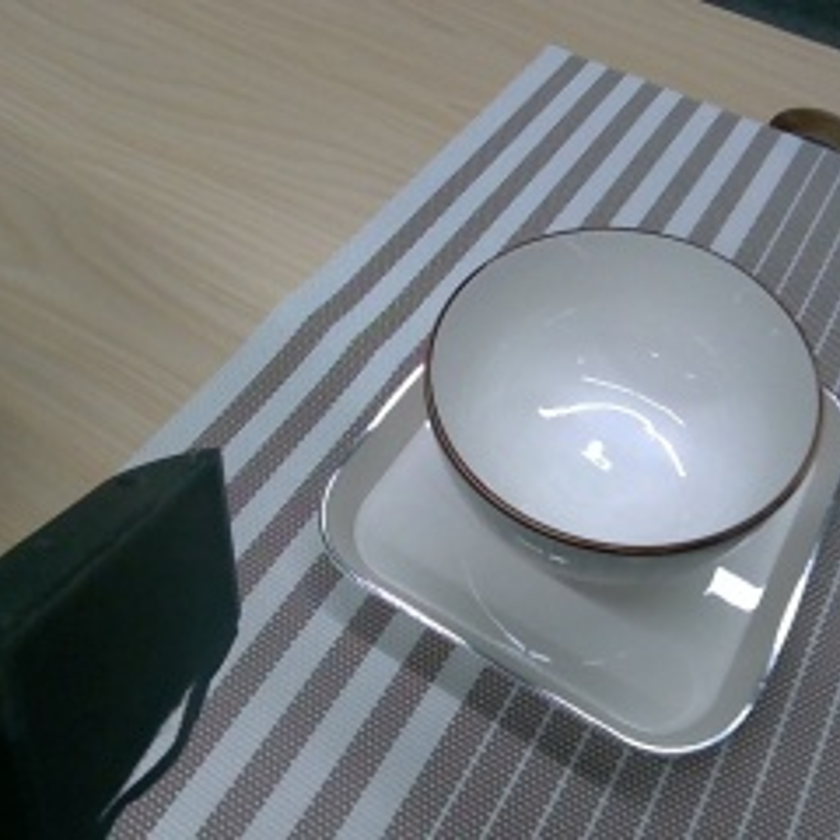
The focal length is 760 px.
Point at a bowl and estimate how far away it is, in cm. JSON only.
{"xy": [568, 376], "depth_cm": 23.6}
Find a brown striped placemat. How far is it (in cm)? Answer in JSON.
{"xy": [369, 740], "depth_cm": 22.8}
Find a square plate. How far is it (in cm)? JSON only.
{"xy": [642, 638], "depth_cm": 24.6}
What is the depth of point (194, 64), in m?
0.406
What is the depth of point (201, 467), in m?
0.079
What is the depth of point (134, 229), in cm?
33.9
